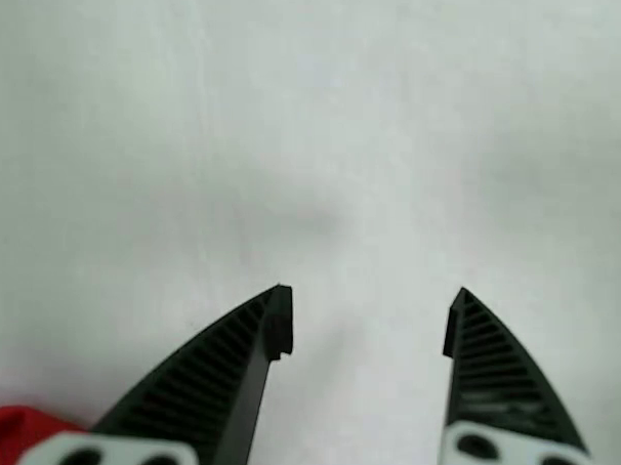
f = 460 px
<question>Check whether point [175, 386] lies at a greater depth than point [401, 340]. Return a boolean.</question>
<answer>false</answer>
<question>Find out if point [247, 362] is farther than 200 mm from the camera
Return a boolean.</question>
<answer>false</answer>
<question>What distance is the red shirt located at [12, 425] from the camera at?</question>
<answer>181 mm</answer>
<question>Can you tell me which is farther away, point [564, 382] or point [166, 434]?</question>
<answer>point [564, 382]</answer>
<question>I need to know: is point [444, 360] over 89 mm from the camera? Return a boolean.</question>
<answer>true</answer>
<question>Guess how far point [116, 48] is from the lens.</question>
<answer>167 mm</answer>
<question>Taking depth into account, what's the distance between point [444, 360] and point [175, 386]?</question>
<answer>113 mm</answer>
